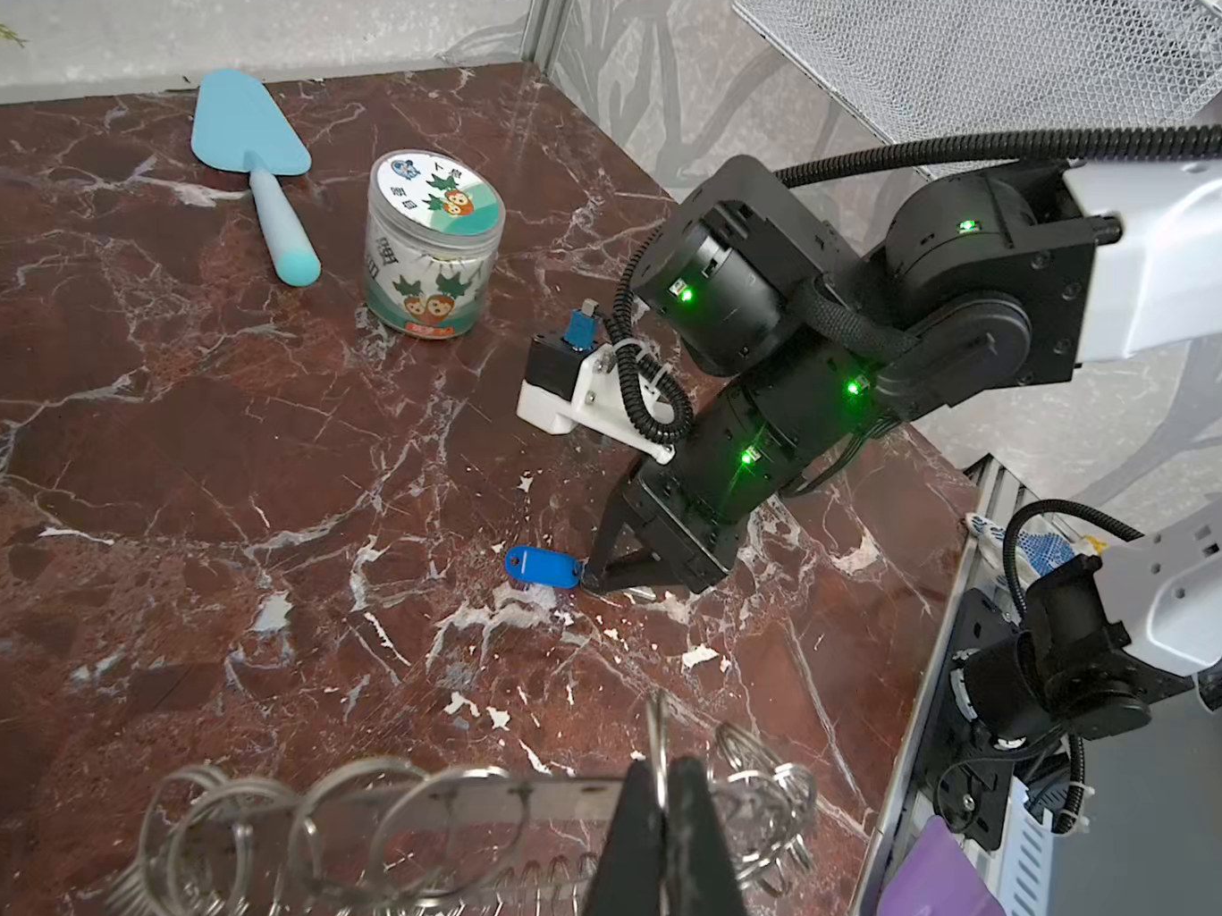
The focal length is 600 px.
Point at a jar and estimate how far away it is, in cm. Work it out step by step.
Pixel: (434, 221)
Opposite edges: (367, 239), (496, 250)
Size in the image = sqrt((496 - 367)**2 + (250 - 239)**2) = 129 px
Real size ~ 8.1 cm
Depth = focal length * real size / size in the image = 600 * 8.1 / 129 = 37.7 cm
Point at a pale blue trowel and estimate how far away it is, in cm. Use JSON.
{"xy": [243, 135], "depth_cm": 44.5}
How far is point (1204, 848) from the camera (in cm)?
50.7
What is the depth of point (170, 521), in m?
0.30
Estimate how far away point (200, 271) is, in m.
0.39
